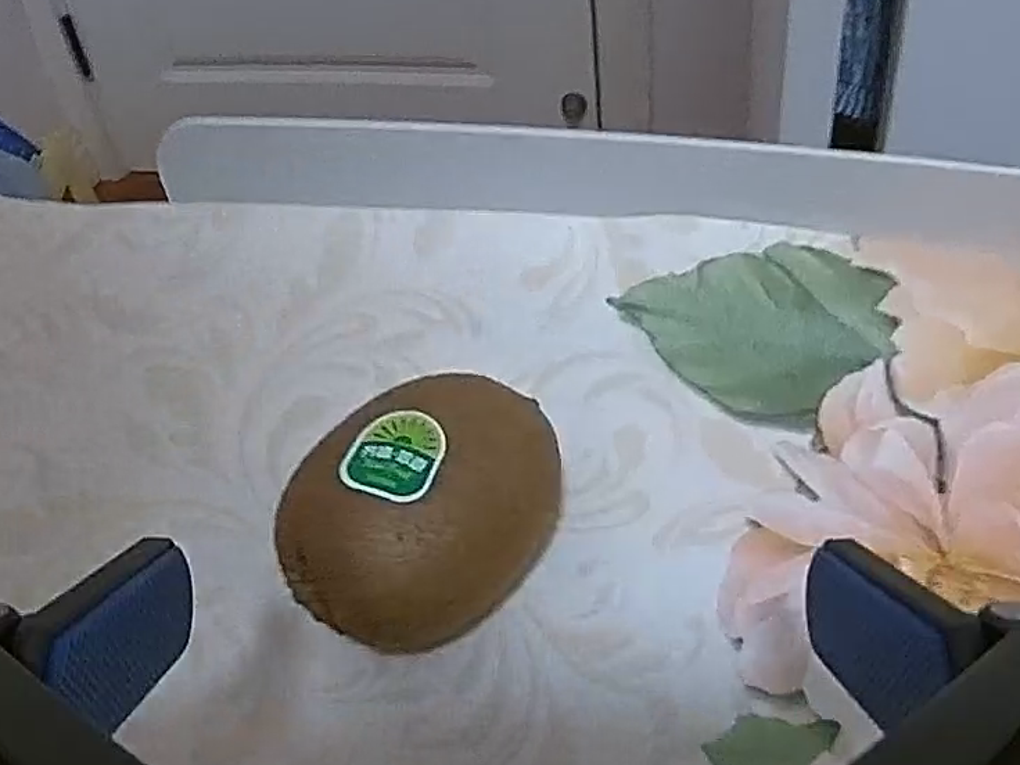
Input: 0.04 meters: is the green sticker wider than that? Reply YES or NO.
Output: NO.
Input: Which of these is closer to the viewer: the tabletop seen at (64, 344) or the green sticker? Answer in a sentence.
Output: Comparing how far the tabletop and the green sticker are from the camera, the nearer is the green sticker.
Input: Please determine how far apart the green sticker seen at (392, 459) and the tabletop are. Roughly is fine. Answer in a sentence.
Output: Going straight from the green sticker to the tabletop covers 0.13 meters.
